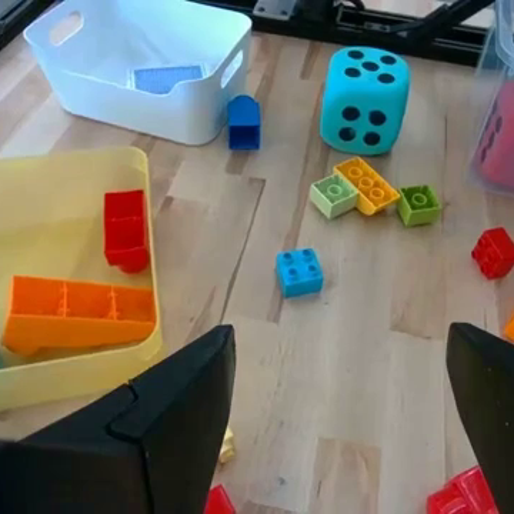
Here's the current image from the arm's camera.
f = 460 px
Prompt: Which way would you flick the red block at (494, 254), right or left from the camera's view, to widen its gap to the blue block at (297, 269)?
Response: right

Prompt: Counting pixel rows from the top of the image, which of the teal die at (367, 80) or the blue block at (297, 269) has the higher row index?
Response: the blue block

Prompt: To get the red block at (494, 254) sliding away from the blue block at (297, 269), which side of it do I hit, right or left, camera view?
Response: left

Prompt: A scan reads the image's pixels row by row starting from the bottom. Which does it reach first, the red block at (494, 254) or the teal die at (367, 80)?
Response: the red block

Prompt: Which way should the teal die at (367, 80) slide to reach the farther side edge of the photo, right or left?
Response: left

